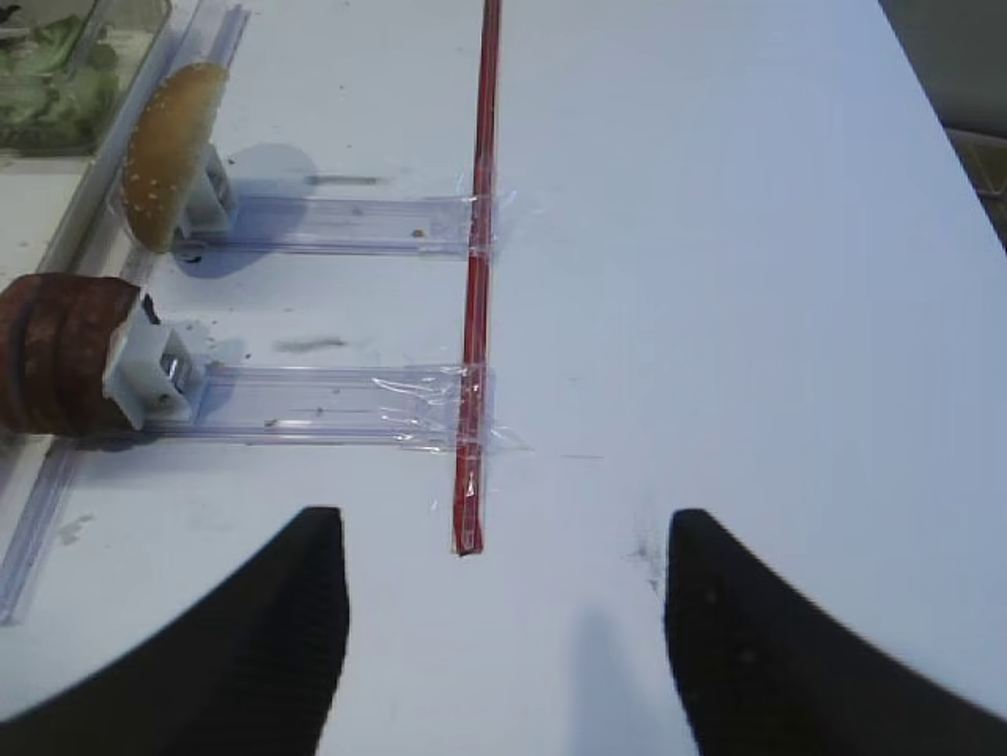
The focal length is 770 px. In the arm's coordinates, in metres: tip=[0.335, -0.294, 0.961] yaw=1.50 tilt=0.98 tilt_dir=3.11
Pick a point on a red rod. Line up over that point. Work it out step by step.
Red rod: pixel (483, 166)
Where the gripper would land: (532, 742)
Error right in the image ≈ -0.021 m
Error up in the image ≈ 0.290 m
Image right, in the arm's axes = (cos(yaw), sin(yaw)) = (cos(1.50), sin(1.50)) = (0.071, 0.997)
Image up, in the arm's axes = (-sin(yaw), cos(yaw)) = (-0.997, 0.071)
Move = error right * image right + error up * image up = -0.021 * (0.071, 0.997) + 0.290 * (-0.997, 0.071) = (-0.291, 0.000) m
Goal = tip + move = (0.335, -0.294) + (-0.291, 0.000) = (0.044, -0.294) m
Length of the move = sqrt((-0.291)^2 + 0.000^2) = 0.291 m
Lined up already (within 0.02 m)? 0.291 >= 0.02, so no
